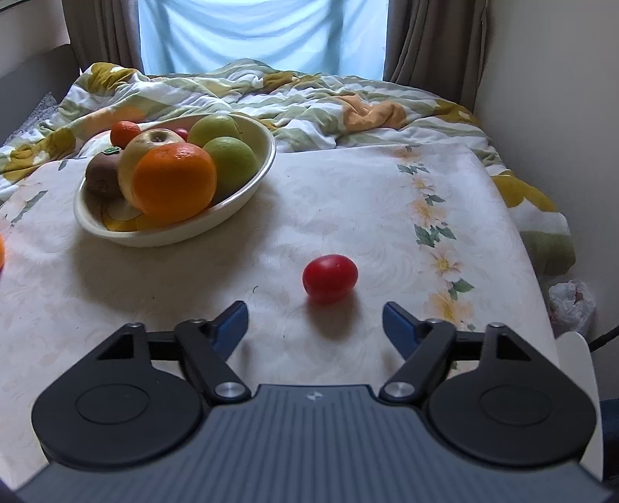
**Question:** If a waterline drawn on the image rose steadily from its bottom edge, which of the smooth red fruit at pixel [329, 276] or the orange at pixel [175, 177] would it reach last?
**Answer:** the orange

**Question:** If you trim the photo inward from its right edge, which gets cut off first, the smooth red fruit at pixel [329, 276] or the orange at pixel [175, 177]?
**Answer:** the smooth red fruit

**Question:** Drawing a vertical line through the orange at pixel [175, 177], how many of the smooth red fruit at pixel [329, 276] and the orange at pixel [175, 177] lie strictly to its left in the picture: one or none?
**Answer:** none

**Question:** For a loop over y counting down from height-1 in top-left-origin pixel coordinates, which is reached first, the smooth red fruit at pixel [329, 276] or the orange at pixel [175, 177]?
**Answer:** the smooth red fruit

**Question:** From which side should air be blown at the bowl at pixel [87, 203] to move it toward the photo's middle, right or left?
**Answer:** left

